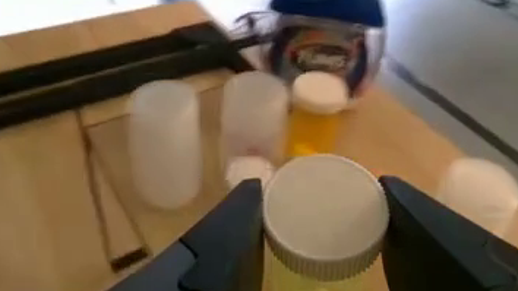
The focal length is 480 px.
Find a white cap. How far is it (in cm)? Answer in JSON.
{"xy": [324, 195], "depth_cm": 9.8}
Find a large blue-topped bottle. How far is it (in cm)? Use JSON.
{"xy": [327, 29], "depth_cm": 27.7}
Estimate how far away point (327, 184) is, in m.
0.099
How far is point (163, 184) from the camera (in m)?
0.234
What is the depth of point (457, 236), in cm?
7.5
